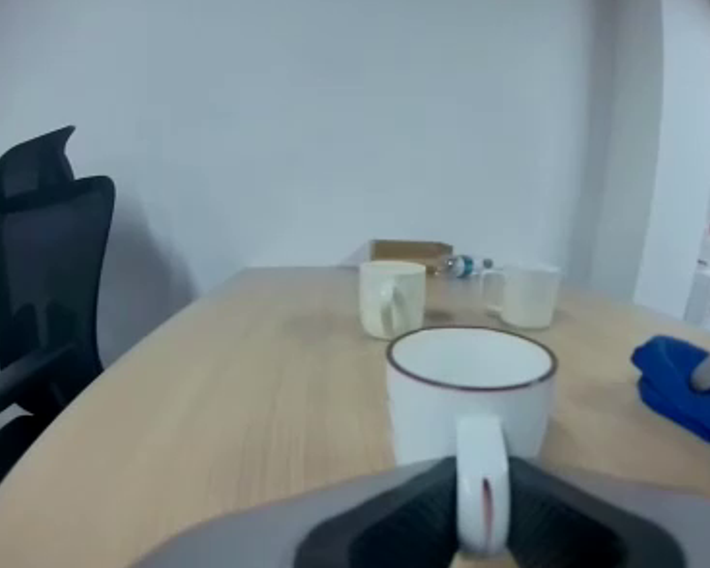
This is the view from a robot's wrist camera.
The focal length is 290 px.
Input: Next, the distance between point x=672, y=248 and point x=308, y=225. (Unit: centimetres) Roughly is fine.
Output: Approximately 133 centimetres
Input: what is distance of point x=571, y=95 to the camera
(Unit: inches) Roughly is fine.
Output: Approximately 31 inches
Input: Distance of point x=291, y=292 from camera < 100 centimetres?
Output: Yes
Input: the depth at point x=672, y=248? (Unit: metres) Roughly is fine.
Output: Approximately 0.68 metres
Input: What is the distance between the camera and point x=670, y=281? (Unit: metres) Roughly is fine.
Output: Approximately 0.71 metres
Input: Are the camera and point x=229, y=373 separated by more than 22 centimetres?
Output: Yes
